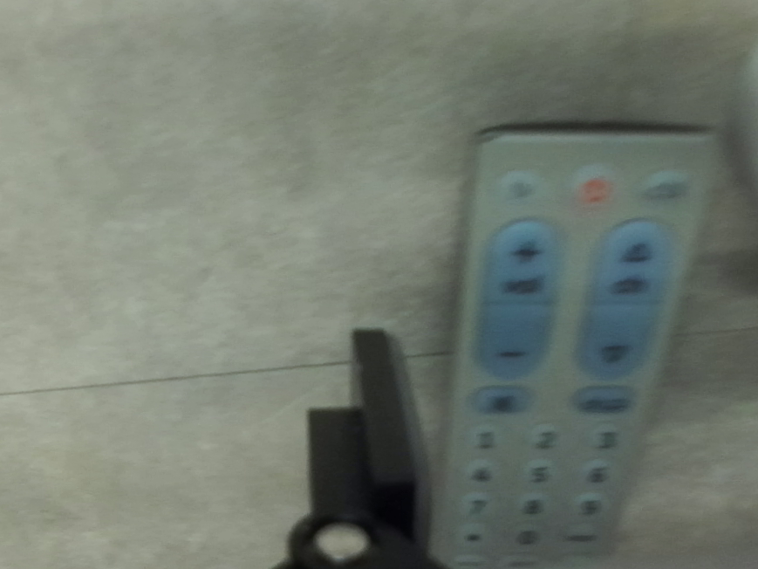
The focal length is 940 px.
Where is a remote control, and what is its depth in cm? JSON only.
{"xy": [590, 195], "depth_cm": 18.3}
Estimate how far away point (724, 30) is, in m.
0.179
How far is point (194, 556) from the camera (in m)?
0.304
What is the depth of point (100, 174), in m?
0.203
